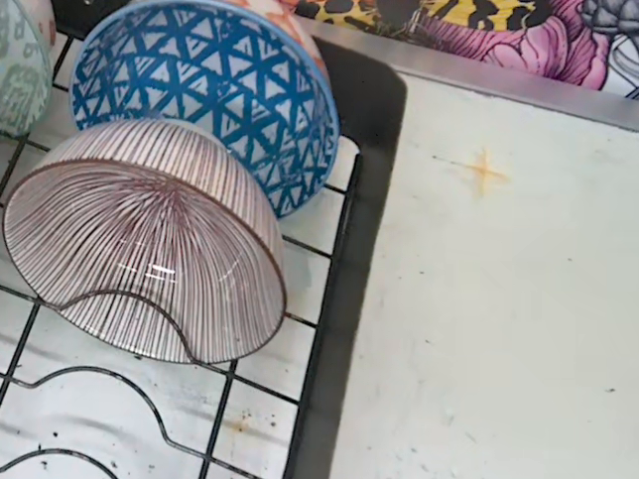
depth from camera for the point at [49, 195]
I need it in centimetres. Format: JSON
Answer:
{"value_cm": 25.3}
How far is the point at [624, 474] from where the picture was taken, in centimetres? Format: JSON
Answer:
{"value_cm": 36.1}
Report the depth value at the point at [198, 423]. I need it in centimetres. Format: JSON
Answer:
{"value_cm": 27.8}
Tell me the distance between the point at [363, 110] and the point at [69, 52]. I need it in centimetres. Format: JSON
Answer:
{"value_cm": 15.1}
